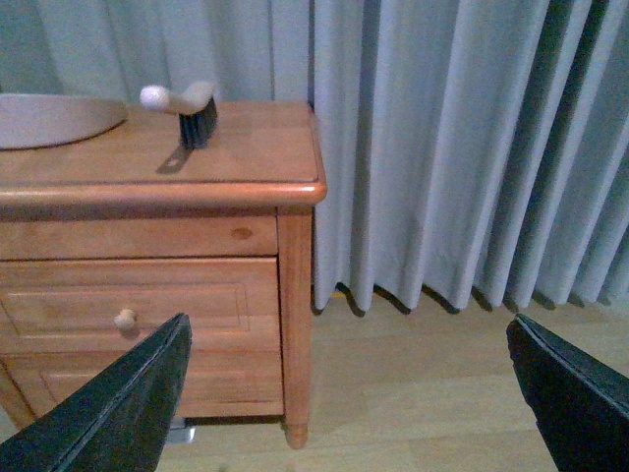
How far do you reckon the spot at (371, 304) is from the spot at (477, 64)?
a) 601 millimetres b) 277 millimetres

a) 601 millimetres

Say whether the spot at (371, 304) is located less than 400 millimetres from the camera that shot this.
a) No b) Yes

a) No

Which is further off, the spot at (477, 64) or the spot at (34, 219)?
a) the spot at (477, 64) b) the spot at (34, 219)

a) the spot at (477, 64)

